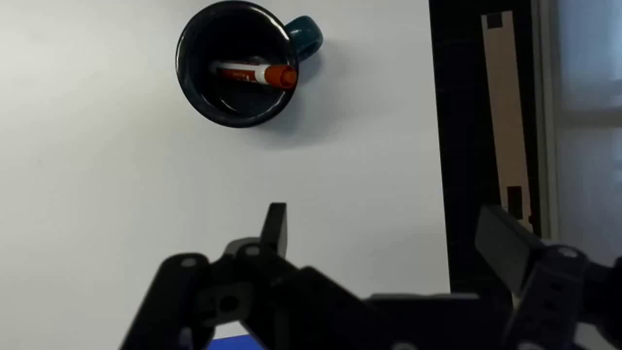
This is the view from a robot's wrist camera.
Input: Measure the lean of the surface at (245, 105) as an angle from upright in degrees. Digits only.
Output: 84
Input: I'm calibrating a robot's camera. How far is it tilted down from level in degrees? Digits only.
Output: 81
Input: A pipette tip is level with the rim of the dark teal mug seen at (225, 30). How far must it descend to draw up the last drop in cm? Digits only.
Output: 8.6
